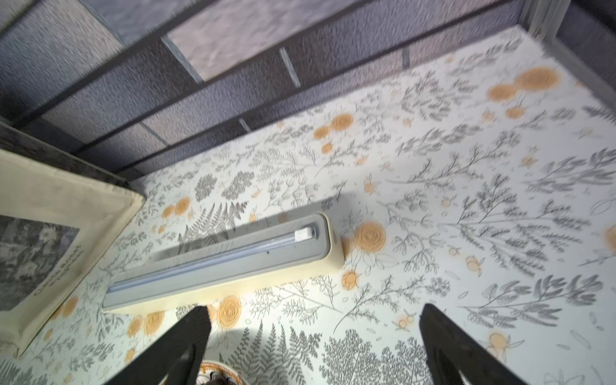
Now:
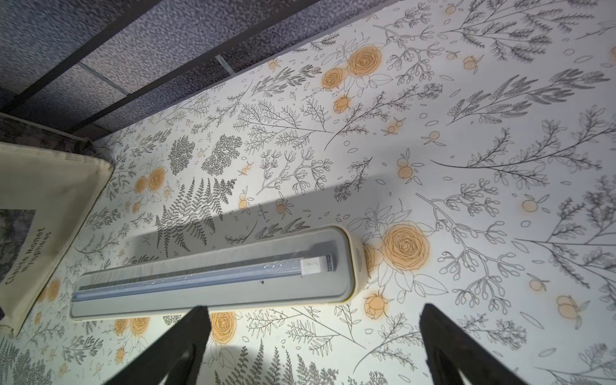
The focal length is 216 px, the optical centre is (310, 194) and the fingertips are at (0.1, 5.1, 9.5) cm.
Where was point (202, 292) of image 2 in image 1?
[222, 269]
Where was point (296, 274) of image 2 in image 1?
[292, 243]
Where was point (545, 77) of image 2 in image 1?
[449, 129]
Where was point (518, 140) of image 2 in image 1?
[436, 164]
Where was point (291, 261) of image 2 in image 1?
[288, 236]
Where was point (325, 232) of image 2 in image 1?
[311, 217]
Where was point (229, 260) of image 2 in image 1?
[244, 244]
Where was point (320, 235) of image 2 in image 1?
[308, 219]
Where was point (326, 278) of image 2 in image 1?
[311, 245]
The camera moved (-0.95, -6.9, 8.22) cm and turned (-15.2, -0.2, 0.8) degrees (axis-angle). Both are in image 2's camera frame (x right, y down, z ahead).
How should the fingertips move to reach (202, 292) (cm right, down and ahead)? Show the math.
Same point in image 1: (222, 269)
Lens distortion: small
Without the rotation = (222, 269) rotated by (15.2, 0.2, -0.8) degrees = (228, 210)
Disparity in y = 210 - 292 = -82 px
Pixels from centre = 210 - 194 = 16 px
Depth = (focal length * move down - pixels from centre * move ahead) / disparity = (216 * (-6.9) - 16 * 8.22) / (-82) = (-1490.4 - 131.52) / (-82) = -1621.92 / (-82) = 19.8 cm
Right of the camera ≈ -10.0 cm
Down from the camera ≈ 8.5 cm
Offset = (right, down, depth) - fingertips = (-10.0, 8.5, 19.8) - (0.1, 5.1, 9.5) = (-10.1, 3.4, 10.3) cm
Would the fingertips close on that exact spot? no
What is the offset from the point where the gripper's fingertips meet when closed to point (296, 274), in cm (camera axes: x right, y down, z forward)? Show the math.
Same point in image 1: (292, 243)
Lens distortion: small
Without the rotation = (292, 243) rotated by (15.2, 0.2, -0.8) degrees = (293, 185)
Disparity in y = 185 - 274 = -89 px
Pixels from centre = 185 - 194 = -9 px
Depth = (focal length * move down - pixels from centre * move ahead) / disparity = (216 * (-6.9) - (-9) * 8.22) / (-89) = (-1490.4 - (-73.98)) / (-89) = -1416.42 / (-89) = 15.9 cm
Right of the camera ≈ -1.0 cm
Down from the camera ≈ 5.5 cm
Offset = (right, down, depth) - fingertips = (-1.0, 5.5, 15.9) - (0.1, 5.1, 9.5) = (-1.1, 0.4, 6.4) cm
Would the fingertips close on that exact spot? no
